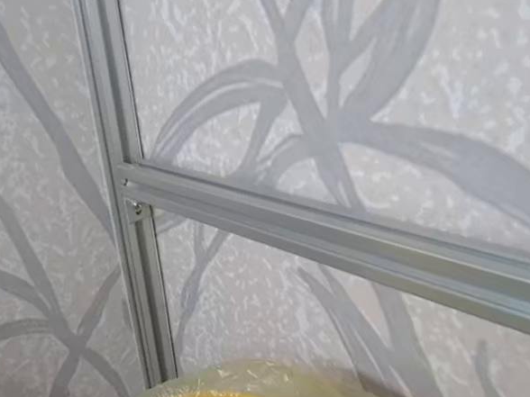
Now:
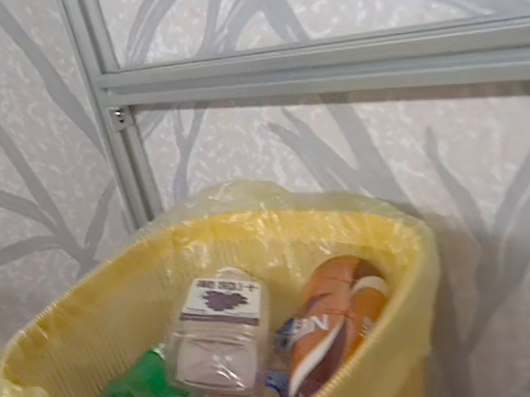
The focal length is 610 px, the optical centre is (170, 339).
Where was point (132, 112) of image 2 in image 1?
[150, 207]
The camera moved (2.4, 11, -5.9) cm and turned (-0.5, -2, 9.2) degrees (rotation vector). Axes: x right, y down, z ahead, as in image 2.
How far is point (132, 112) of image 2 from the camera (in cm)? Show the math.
In image 1: (150, 207)
Lens distortion: small, but non-square pixels can throw off triangulation
Depth by eye ≈ 71.2 cm
